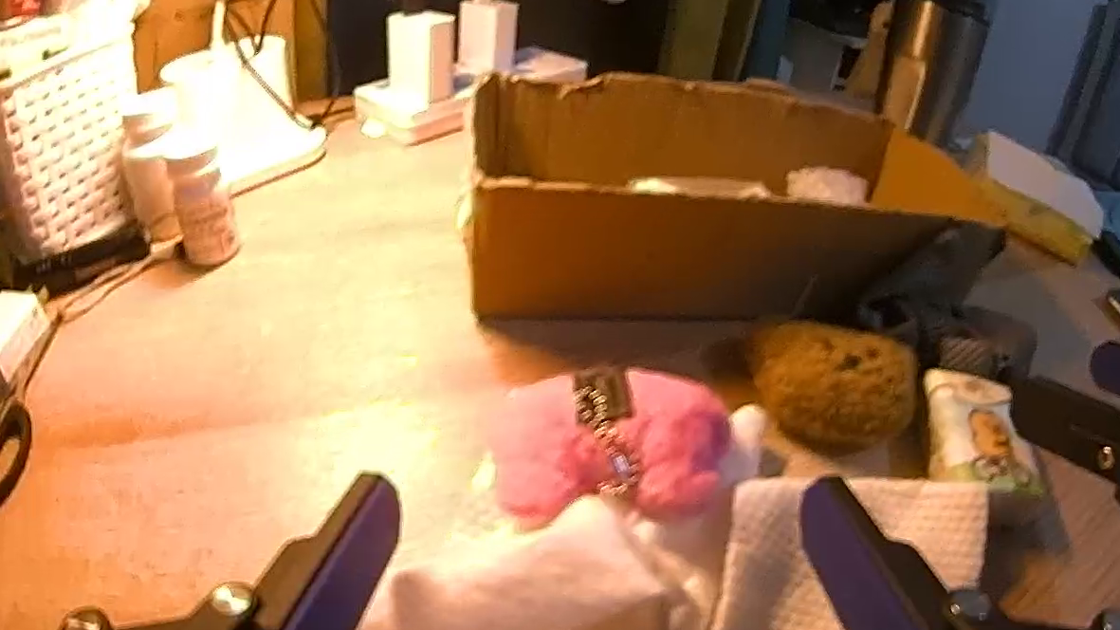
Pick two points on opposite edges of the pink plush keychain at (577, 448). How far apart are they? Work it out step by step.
True size: about 7.0 cm
Edge pixels: (493, 454), (730, 438)
Apparent size = sqrt((730 - 493)^2 + (454 - 438)^2) = 238 px
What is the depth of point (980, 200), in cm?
25.8
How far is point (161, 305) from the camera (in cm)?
21.7
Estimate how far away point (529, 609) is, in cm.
10.6
